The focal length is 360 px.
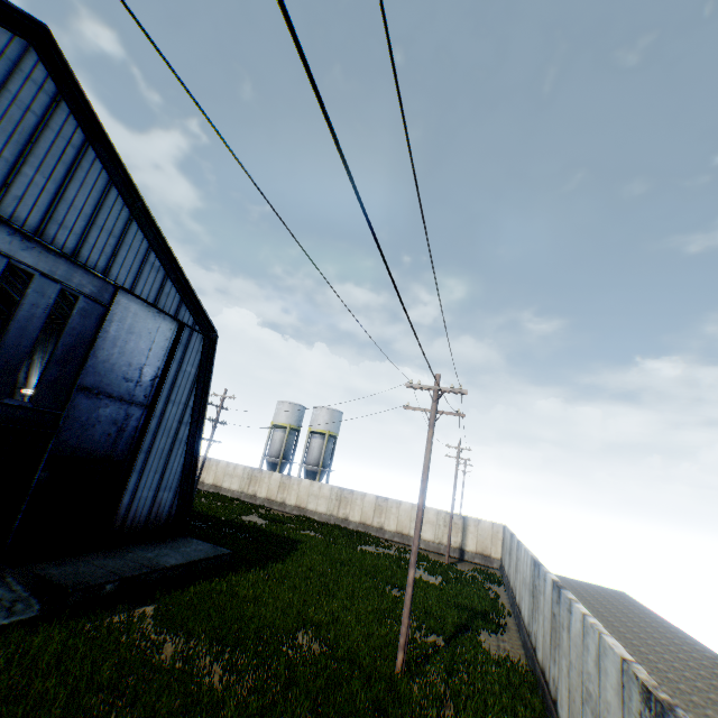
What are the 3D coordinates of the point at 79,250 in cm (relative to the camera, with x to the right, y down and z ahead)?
(-1066, -412, 1367)

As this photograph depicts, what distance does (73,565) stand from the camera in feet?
42.3

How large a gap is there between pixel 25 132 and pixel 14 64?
1958 mm

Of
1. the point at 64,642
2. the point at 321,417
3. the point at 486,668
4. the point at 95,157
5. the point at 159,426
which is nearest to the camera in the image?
the point at 64,642

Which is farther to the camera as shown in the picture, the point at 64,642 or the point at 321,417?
the point at 321,417

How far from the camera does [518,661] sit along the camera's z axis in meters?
13.7

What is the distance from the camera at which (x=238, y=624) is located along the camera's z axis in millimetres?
11992

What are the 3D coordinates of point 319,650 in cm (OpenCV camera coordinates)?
(-133, 970, 1196)

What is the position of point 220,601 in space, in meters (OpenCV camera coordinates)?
(-5.07, 8.89, 13.13)

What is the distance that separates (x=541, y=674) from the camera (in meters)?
11.6

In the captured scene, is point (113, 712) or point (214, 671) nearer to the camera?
point (113, 712)

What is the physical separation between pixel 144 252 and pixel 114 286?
2.23 m

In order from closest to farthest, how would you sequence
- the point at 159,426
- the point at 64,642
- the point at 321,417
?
1. the point at 64,642
2. the point at 159,426
3. the point at 321,417

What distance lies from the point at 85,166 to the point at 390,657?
67.2 ft

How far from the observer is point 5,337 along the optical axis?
1168 cm

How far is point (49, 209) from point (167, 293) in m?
5.51

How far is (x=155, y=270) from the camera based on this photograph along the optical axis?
661 inches

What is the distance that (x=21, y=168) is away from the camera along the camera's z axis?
11.8m

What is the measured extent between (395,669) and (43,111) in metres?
21.7

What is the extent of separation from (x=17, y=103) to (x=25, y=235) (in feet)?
13.5

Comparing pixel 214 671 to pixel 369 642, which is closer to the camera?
pixel 214 671

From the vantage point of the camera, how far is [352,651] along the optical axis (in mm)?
11539

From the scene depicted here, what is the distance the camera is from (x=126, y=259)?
15.4m
